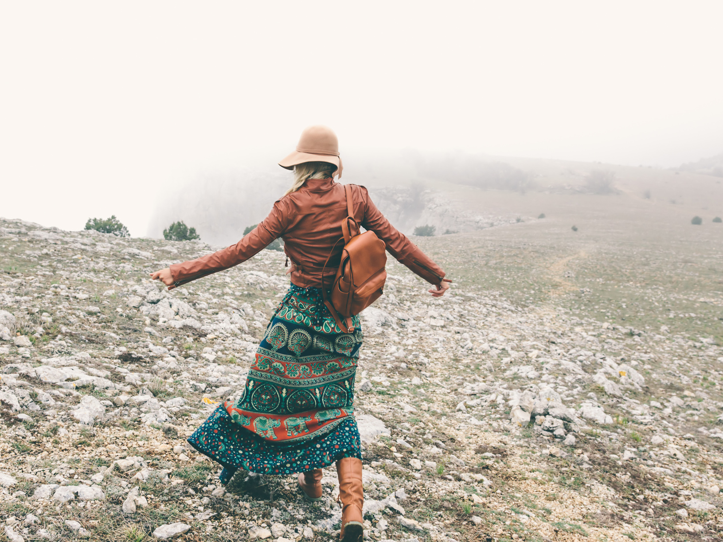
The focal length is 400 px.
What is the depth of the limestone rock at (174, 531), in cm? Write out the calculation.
Endpoints: (153, 535), (190, 525)
Physical span ≈ 22.0 cm
Span in the image = √((190 - 153)² + (535 - 525)²) = 38 px
Depth = focal length × physical span / span in the image = 400 × 22.0 / 38 = 231.6 cm
